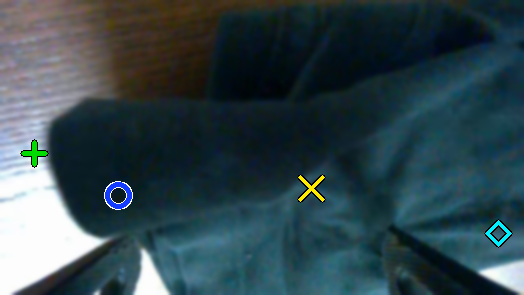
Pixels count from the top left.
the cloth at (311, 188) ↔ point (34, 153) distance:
84 mm
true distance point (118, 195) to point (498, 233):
160 mm
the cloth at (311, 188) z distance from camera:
94 mm
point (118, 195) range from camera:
77 mm
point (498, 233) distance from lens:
122 mm
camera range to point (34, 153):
72 mm
